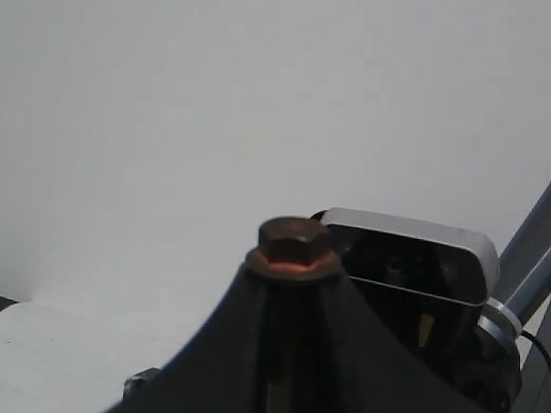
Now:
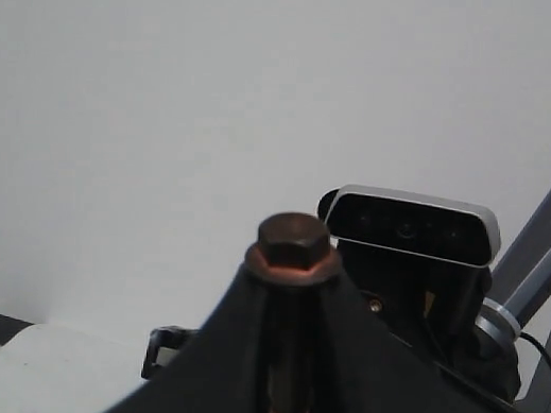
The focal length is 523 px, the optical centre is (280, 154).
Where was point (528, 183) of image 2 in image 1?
[523, 176]
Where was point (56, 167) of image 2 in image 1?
[46, 144]
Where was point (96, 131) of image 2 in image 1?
[87, 108]
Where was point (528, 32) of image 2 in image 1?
[531, 22]
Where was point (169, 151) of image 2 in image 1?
[161, 131]
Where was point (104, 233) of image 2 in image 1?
[93, 212]
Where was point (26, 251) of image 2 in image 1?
[12, 228]
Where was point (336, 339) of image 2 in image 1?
on the gripper
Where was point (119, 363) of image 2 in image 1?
[104, 344]
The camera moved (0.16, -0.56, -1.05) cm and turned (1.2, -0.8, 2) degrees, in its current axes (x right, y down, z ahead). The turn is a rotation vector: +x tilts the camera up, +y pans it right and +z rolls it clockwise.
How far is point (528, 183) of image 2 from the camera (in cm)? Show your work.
Same point in image 1: (523, 176)
Lens distortion: small
With the camera's turn undone = (523, 176) rotated by (-1.2, 0.8, -2) degrees = (533, 178)
Parallax in x = 533 − 528 = 5 px, too small to triangulate
Depth ≈ 61.9 cm
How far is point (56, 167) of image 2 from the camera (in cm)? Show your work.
Same point in image 1: (46, 144)
Lens distortion: small
With the camera's turn undone = (46, 144) rotated by (-1.2, 0.8, -2) degrees = (55, 163)
Parallax in y = 163 − 167 = -4 px, too small to triangulate
Depth ≈ 78.2 cm
